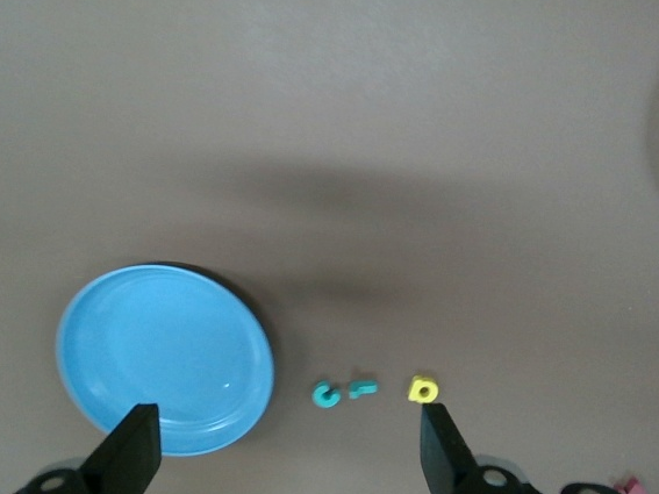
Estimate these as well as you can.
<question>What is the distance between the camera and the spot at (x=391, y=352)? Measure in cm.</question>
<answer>Roughly 42.3 cm.</answer>
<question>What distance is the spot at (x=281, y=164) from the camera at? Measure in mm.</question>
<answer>Roughly 374 mm.</answer>
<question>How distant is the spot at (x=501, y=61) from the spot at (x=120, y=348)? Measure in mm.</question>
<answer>Roughly 417 mm.</answer>
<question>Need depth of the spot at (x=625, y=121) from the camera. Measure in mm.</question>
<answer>Roughly 356 mm.</answer>
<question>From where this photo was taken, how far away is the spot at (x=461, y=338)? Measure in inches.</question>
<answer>Roughly 16.4 in.</answer>
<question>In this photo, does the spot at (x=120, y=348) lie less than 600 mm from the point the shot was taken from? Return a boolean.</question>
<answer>True</answer>
